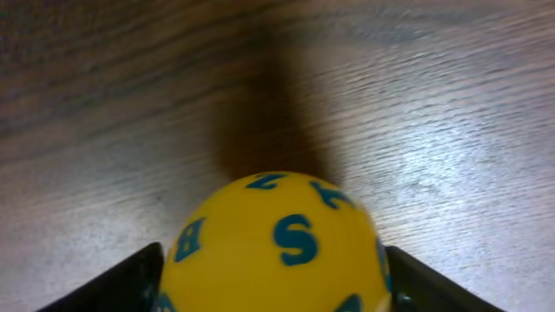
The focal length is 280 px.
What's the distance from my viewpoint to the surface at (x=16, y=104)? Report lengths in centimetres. It's roughly 9.4 cm from the lens.
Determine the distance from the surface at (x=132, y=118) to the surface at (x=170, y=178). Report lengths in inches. Best guess: 1.0 in.
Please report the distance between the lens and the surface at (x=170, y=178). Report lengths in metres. Close to 0.108 m.
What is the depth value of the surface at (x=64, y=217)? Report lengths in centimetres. Maybe 11.8 cm.
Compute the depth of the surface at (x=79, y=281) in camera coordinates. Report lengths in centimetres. Roughly 13.7 cm from the viewpoint.
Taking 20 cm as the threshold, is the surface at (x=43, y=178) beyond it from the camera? no
